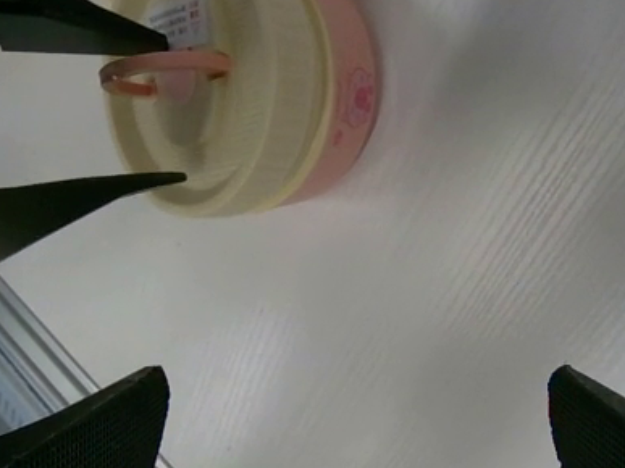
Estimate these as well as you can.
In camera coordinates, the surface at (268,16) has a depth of 244 millimetres.
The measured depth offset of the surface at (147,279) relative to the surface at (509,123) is 165 millimetres.
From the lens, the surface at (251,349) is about 373 millimetres away.
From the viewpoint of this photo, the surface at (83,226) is 455 millimetres away.
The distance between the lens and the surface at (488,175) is 265 millimetres.
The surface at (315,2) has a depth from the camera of 260 millimetres.
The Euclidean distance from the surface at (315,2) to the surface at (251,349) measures 199 millimetres.
